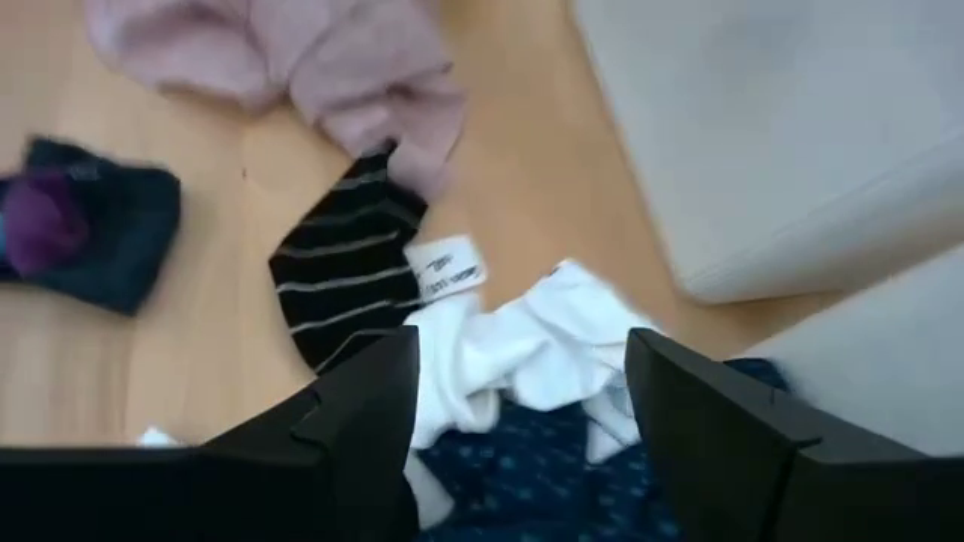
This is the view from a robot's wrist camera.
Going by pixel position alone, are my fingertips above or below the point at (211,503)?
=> above
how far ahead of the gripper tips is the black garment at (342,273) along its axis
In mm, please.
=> 160
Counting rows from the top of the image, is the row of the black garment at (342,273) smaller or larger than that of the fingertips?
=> smaller
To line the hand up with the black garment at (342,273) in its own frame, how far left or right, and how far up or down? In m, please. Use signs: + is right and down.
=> (-0.091, 0.041)
